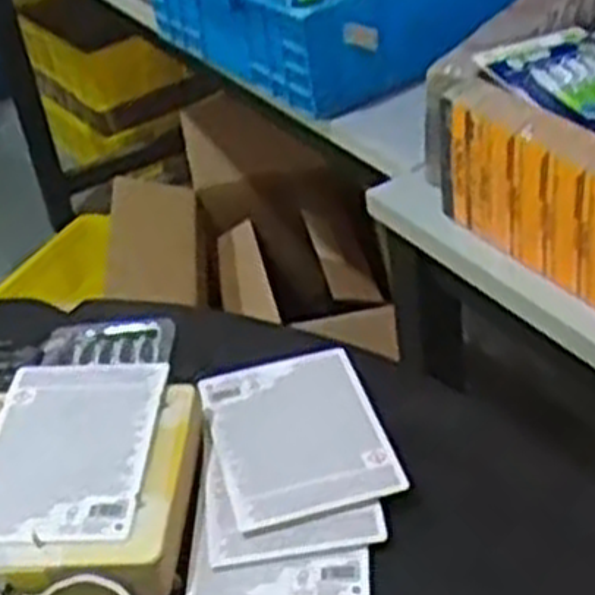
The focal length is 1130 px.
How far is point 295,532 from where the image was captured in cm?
72.2

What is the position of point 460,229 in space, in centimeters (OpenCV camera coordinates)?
(14.2, -5.9, 98.6)

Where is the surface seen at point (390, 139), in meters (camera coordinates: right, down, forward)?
(0.090, -0.153, 1.102)

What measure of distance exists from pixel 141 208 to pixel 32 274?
1.999 ft

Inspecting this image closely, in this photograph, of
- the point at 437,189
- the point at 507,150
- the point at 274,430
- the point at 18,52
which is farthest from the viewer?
the point at 18,52

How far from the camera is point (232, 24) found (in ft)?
4.09

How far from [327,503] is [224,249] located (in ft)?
3.63

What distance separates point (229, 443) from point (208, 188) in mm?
1115

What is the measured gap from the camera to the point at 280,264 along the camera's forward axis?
186.7cm

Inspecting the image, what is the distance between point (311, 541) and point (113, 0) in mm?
1185

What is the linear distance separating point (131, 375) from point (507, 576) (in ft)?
1.00

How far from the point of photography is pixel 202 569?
710 millimetres

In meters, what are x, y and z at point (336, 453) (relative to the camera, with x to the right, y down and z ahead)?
(0.026, 0.106, 0.763)

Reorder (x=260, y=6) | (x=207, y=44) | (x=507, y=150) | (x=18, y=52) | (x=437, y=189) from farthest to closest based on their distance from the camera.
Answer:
(x=18, y=52), (x=207, y=44), (x=260, y=6), (x=437, y=189), (x=507, y=150)

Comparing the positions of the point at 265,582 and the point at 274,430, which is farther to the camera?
the point at 274,430

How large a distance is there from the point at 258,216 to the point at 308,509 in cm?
115.7

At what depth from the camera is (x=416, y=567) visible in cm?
69.6

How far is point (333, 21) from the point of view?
1160 millimetres

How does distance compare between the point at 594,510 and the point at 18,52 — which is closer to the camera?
the point at 594,510

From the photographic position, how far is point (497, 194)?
924 mm

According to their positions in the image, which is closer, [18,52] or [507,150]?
[507,150]

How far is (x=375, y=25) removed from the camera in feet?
3.88

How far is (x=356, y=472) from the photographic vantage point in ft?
2.44
